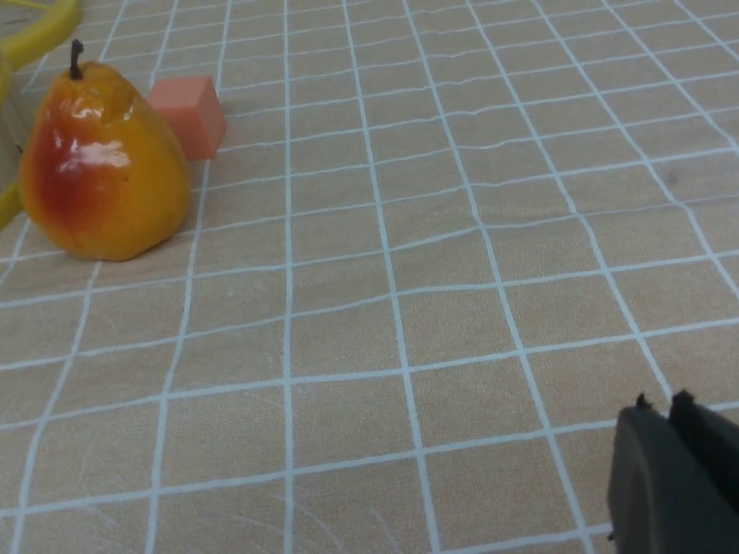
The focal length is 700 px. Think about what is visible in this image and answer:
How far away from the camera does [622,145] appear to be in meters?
0.401

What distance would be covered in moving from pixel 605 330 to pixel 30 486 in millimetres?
239

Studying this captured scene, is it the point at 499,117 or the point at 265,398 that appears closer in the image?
the point at 265,398

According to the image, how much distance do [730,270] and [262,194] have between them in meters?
0.244

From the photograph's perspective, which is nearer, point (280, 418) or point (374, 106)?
point (280, 418)

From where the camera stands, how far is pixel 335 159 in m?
0.421

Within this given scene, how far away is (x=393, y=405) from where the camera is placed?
0.913 feet

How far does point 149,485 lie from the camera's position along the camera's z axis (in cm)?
26.2

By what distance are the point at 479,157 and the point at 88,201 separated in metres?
0.214

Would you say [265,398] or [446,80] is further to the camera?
[446,80]

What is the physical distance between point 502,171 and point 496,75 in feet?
0.384

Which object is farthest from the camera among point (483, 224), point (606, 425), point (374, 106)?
point (374, 106)

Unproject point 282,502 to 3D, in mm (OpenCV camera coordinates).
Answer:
(-31, 81, 252)

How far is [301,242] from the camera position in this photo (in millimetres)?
364

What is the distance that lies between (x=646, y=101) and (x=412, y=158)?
153mm

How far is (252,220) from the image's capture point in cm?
38.2

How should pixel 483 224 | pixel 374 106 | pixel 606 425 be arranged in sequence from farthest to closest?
pixel 374 106
pixel 483 224
pixel 606 425

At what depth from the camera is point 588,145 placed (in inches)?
15.96

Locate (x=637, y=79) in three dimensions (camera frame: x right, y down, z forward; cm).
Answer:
(17.4, -12.8, 45.6)

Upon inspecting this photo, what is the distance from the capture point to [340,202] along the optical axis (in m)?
0.386

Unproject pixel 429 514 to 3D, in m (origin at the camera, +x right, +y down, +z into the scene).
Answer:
(0.021, 0.083, 0.243)

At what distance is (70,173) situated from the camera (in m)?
0.327

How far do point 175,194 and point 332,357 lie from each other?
4.95 inches
